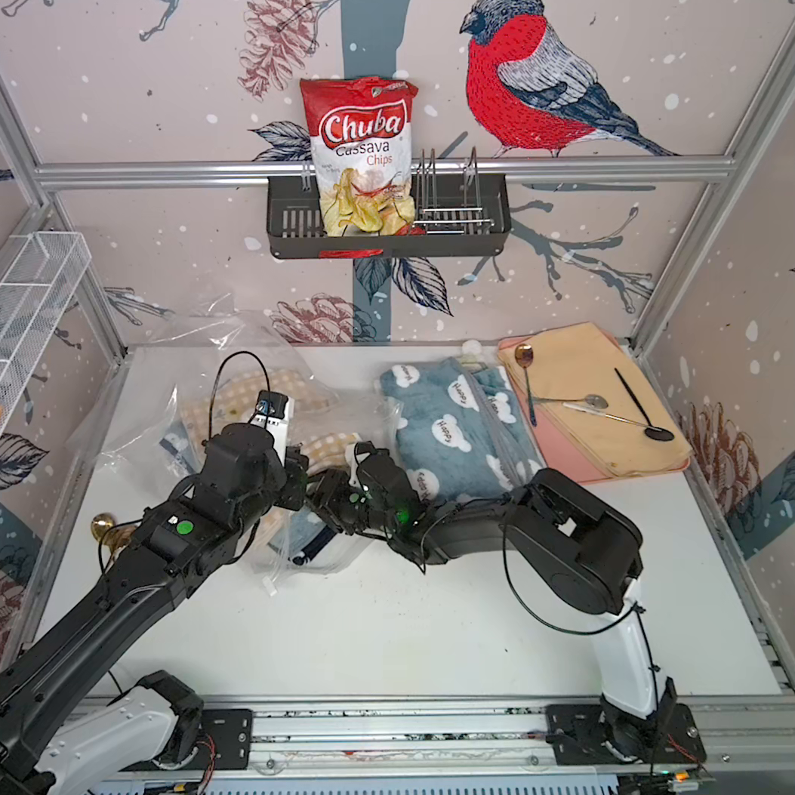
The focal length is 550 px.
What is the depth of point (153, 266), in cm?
112.7
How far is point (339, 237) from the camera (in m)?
0.896
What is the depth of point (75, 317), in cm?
113.4
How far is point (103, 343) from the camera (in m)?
1.226
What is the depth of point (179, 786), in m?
0.723
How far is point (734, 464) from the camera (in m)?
0.991
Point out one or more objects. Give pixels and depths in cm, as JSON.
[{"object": "red cassava chips bag", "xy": [359, 127], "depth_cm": 83.1}, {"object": "beige folded cloth", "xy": [591, 384], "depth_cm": 116.0}, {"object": "silver spoon", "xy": [596, 401], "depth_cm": 112.6}, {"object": "white wire mesh basket", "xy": [2, 338], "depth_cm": 81.7}, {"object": "aluminium base rail", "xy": [281, 740], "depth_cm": 75.8}, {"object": "black spoon", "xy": [651, 432], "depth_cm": 106.6}]
